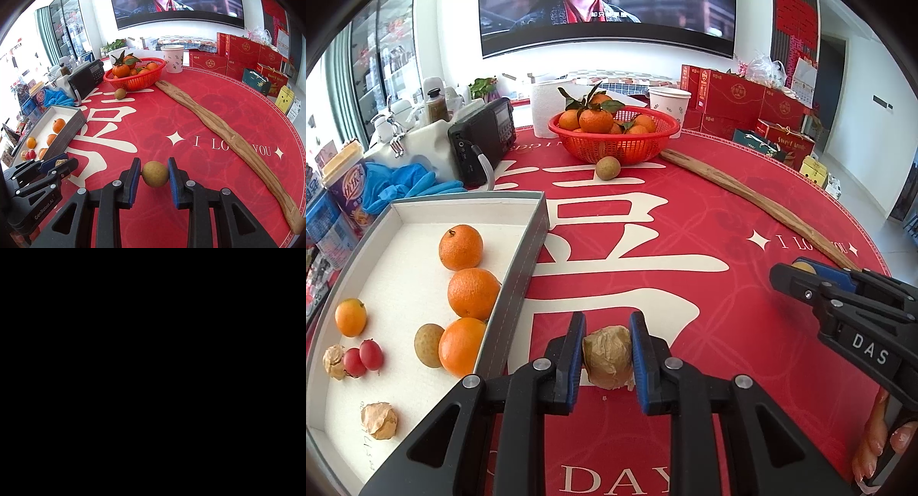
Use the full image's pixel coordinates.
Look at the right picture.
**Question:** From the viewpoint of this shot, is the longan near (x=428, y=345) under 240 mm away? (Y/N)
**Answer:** Y

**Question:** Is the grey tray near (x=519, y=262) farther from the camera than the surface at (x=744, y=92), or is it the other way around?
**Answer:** the surface at (x=744, y=92)

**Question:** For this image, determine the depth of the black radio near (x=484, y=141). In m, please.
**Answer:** 0.235 m

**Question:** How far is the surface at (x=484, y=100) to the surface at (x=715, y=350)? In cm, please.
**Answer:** 197.8 cm

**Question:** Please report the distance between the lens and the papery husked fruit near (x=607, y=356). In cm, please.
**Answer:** 9.4 cm

